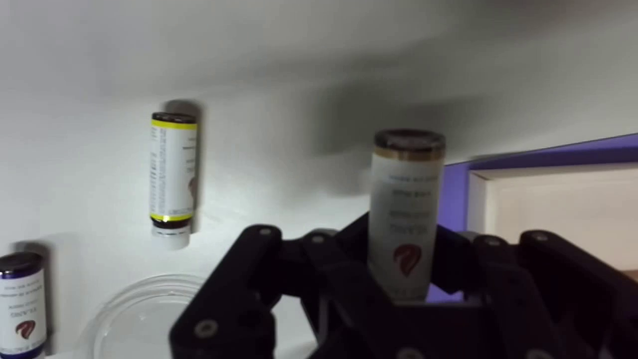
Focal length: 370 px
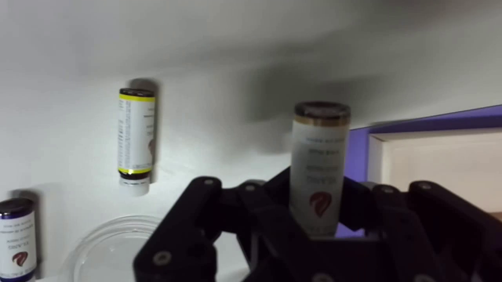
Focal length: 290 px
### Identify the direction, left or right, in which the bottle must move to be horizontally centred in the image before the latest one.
right

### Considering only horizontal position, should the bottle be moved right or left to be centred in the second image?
right

